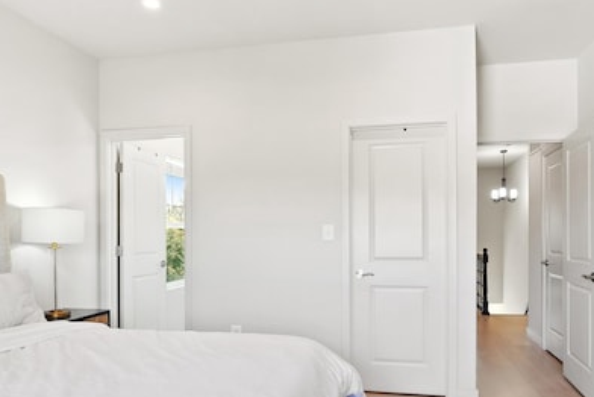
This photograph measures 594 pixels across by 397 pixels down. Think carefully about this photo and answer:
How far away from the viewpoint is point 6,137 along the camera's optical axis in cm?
295

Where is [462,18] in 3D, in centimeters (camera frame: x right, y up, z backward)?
(116, 124, -309)

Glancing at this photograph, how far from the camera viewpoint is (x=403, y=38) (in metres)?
3.28

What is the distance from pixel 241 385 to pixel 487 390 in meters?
2.72

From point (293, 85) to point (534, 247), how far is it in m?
3.34

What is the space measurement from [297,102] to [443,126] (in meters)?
1.12

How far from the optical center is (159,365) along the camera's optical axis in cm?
147

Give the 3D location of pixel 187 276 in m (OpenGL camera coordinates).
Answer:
(-0.89, -0.65, -3.53)

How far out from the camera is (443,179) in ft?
10.5

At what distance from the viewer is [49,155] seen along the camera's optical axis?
3.30 meters

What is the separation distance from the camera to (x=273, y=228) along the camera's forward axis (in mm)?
3418

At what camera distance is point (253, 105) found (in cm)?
354

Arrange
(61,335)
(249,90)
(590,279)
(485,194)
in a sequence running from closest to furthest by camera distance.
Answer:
1. (61,335)
2. (590,279)
3. (249,90)
4. (485,194)

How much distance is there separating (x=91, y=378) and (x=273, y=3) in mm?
2488

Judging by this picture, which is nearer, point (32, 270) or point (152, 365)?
point (152, 365)

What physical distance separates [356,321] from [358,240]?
634 mm

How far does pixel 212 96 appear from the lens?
3.63 meters

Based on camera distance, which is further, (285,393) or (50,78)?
(50,78)

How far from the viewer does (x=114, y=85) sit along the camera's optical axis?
3851 millimetres

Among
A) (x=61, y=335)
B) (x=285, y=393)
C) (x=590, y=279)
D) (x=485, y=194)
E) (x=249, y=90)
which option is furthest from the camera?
(x=485, y=194)

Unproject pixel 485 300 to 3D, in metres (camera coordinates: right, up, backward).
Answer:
(2.85, -1.55, -6.31)

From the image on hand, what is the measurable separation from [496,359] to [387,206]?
6.84 ft
